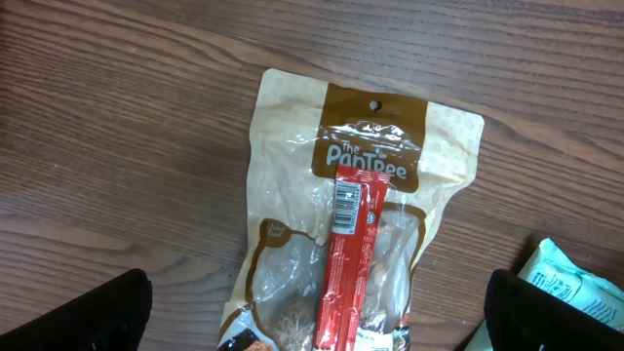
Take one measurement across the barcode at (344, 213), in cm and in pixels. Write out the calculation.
True size ~ 3.2 cm
Opposite edges: (343, 233), (348, 182)
Size in pixels = sqrt((348 - 343)**2 + (233 - 182)**2) = 51 px
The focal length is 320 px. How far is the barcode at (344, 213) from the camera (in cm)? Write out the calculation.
Depth = focal length * true size / size in pixels = 320 * 3.2 / 51 = 20.1 cm
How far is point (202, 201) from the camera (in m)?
0.23
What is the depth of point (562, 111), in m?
0.22
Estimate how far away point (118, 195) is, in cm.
23.2
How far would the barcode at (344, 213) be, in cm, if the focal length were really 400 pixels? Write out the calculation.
Depth = focal length * true size / size in pixels = 400 * 3.2 / 51 = 25.1 cm
